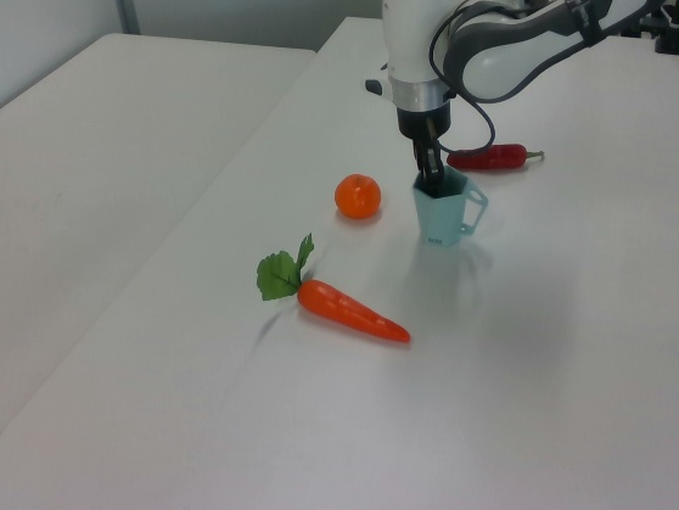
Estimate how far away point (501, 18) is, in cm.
85.0
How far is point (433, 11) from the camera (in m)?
0.902
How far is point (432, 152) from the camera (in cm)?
104.8
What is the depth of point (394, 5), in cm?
90.7
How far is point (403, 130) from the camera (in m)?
1.044
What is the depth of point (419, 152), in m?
1.070
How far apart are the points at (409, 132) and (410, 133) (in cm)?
0.2
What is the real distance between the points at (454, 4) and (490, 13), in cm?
6.5
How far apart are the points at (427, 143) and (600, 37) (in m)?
0.281
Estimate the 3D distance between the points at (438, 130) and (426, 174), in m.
0.063
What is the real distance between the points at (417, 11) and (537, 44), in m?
0.153
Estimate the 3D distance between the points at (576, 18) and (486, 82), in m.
0.115
